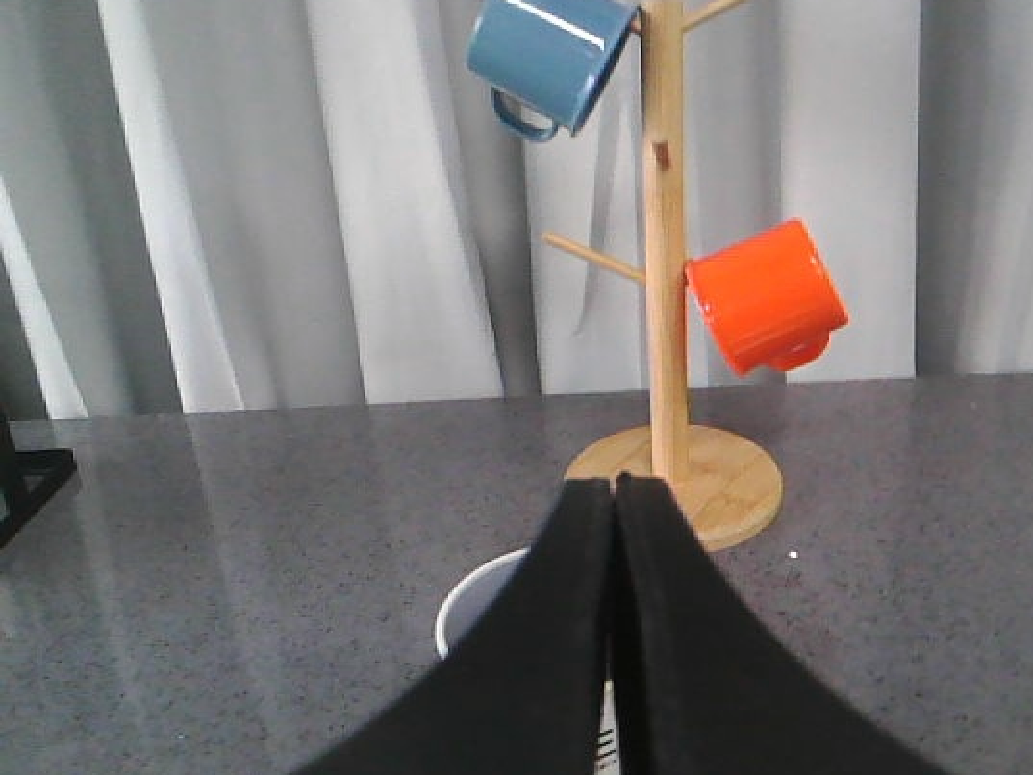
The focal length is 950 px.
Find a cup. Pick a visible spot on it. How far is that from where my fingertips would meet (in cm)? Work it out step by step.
Where the fingertips would meet: pixel (633, 578), depth ≈ 11.7 cm
Cup: pixel (549, 37), depth ≈ 45.5 cm
Ahead = object depth - fingertip depth = 45.5 - 11.7 = 33.8 cm
Right of the fingertips ≈ -3.2 cm
Down from the fingertips ≈ -16.7 cm
Total distance = √(ahead² + right² + down²) = √(33.8² + (-3.2)² + (-16.7)²) = 37.8 cm
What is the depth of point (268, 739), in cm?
41.3
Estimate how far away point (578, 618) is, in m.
0.09
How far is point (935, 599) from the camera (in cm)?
47.7
